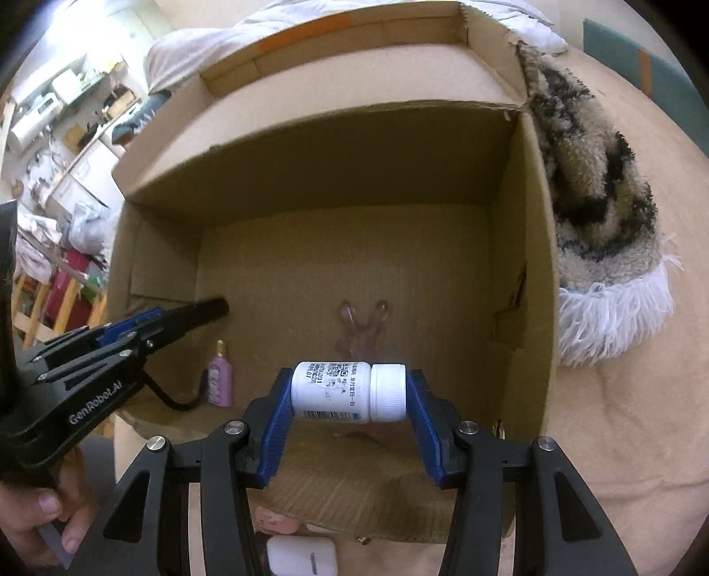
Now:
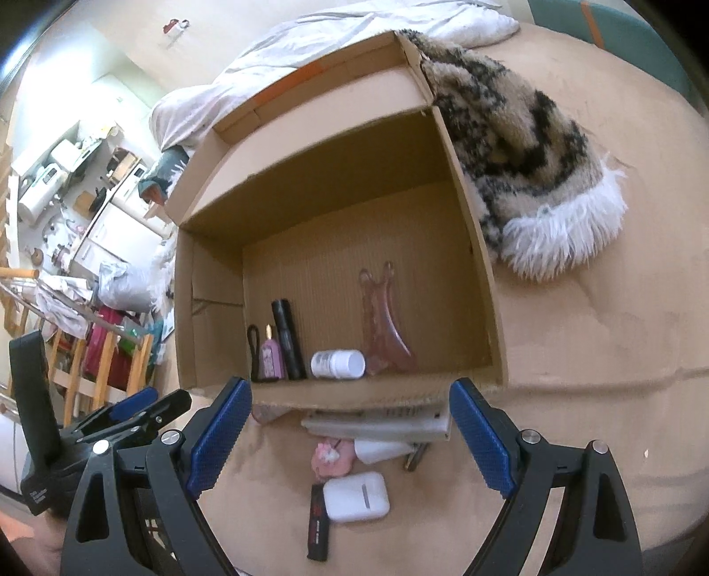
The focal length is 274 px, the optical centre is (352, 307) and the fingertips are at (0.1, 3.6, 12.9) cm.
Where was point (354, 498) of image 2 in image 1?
[300, 562]
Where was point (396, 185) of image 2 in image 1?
[417, 195]
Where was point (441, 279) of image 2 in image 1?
[447, 340]
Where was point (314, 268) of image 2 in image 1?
[286, 281]
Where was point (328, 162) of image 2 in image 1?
[336, 145]
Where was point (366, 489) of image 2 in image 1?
[315, 557]
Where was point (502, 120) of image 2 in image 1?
[574, 153]
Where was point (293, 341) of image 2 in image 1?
[245, 369]
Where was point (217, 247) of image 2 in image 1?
[171, 227]
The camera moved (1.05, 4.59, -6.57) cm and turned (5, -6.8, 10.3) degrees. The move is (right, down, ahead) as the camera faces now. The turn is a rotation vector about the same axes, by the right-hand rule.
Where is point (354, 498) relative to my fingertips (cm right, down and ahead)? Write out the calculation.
Same point in image 1: (300, 562)
Lens distortion: too large to triangulate
Estimated depth ~ 18.0 cm
Right of the camera ~ 0.1 cm
Down from the camera ~ 15.3 cm
From the fingertips = (right, down, depth) - fingertips = (0.1, 15.3, 18.0) - (0.1, 3.6, 12.9) = (0.0, 11.7, 5.1) cm
Would closing now pinch that exact spot? no
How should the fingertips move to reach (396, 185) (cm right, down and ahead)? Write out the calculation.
Same point in image 1: (417, 195)
Lens distortion: small
Corrected for the turn = (417, 195) rotated by (-5, 6.8, -10.3) degrees = (430, 206)
Parallax in x = 430 - 396 = 34 px
Pixels from centre = 430 - 352 = 78 px
Depth = (focal length * move right - pixels from centre * move ahead) / parallax = (274 * 1.05 - 78 * (-6.57)) / 34 = (287.7 - (-512.46)) / 34 = 800.16 / 34 = 23.5 cm
Right of the camera ~ 4.1 cm
Down from the camera ~ -11.4 cm
From the fingertips = (right, down, depth) - fingertips = (4.1, -11.4, 23.5) - (0.1, 3.6, 12.9) = (4.0, -15.0, 10.6) cm
Would closing now pinch that exact spot? no
